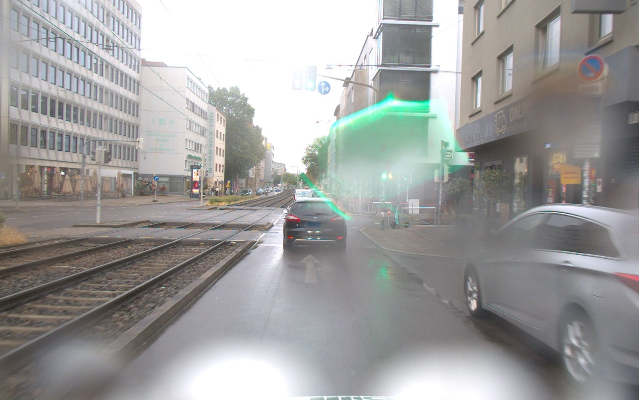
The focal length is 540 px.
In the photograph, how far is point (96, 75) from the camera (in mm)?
68142

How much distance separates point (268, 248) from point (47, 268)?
5.89 metres

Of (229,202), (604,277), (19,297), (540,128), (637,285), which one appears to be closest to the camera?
(637,285)

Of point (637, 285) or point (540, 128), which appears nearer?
point (637, 285)

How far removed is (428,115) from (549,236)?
36744 millimetres

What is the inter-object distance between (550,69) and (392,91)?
104 ft

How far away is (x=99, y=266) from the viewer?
11119mm

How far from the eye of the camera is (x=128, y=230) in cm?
2098

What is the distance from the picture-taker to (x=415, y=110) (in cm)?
4120

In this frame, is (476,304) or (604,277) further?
(476,304)

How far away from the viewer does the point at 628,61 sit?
1040 centimetres

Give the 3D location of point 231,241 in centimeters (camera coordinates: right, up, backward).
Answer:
(-316, -144, -1821)

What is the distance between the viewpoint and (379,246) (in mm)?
17165

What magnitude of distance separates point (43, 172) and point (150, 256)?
48.7 metres

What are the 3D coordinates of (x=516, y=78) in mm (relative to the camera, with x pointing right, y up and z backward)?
(6230, 3674, -17505)

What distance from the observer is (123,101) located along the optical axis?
78.4 meters

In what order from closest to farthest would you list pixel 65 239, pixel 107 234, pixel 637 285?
pixel 637 285
pixel 65 239
pixel 107 234

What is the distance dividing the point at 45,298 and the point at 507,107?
14818mm

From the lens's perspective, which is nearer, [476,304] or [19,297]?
[476,304]

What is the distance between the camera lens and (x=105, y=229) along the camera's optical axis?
22.0m

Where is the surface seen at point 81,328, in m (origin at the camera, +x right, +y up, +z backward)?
(-2.88, -1.48, -6.36)

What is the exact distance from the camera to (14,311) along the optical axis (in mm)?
7374

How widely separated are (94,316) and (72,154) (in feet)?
200
